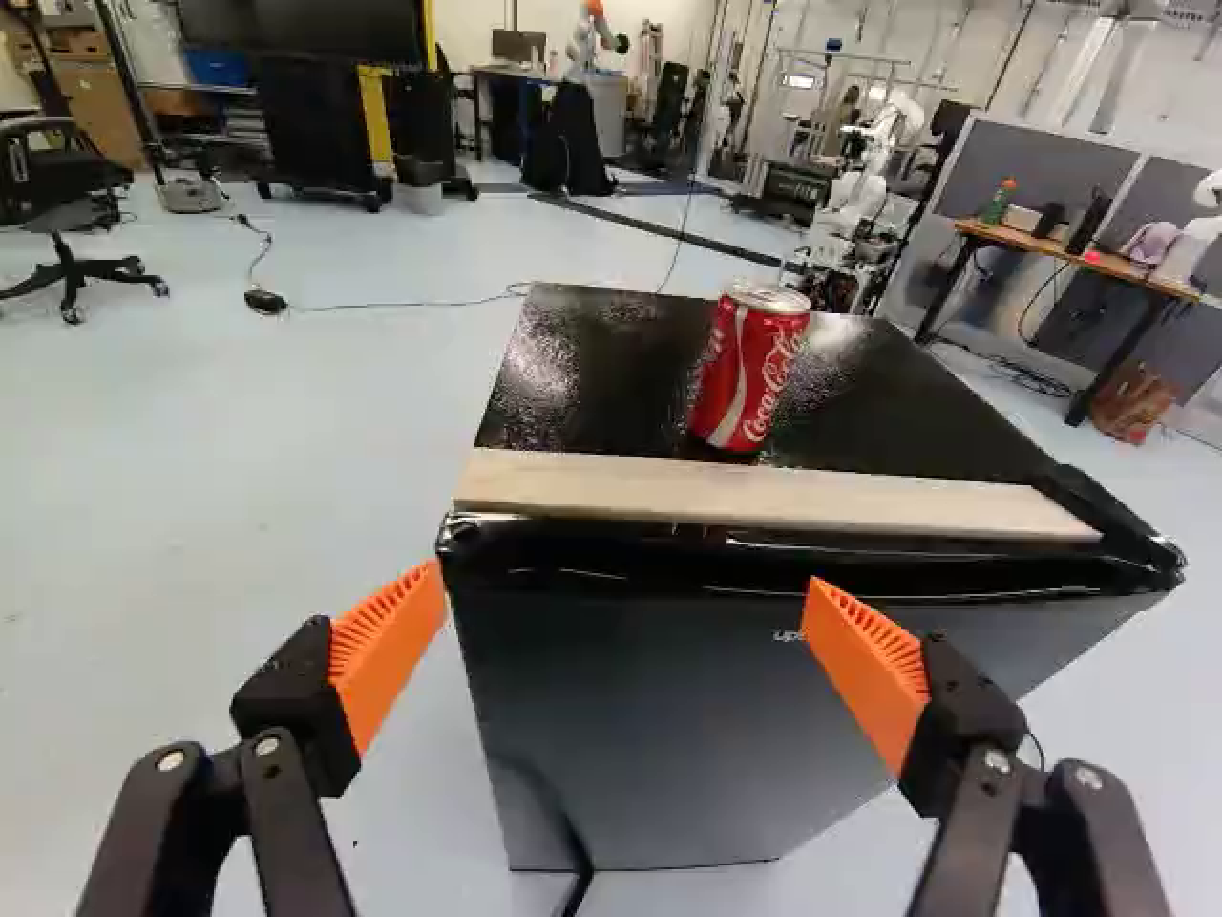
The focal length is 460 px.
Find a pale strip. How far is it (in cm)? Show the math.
Location: (764, 490)
Edge pixels: (459, 480), (1075, 515)
Apparent span = sqrt((1075 - 459)**2 + (515 - 480)**2) = 617 px
Real span ~ 43.0 cm
Distance = focal length * real span / apparent span = 460 * 43.0 / 617 = 32.1 cm
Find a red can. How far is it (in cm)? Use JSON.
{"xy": [751, 375], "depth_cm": 28.9}
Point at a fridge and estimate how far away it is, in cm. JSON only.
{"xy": [640, 707], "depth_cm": 36.1}
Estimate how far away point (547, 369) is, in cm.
41.2
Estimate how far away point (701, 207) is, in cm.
530.7
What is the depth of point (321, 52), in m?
2.800
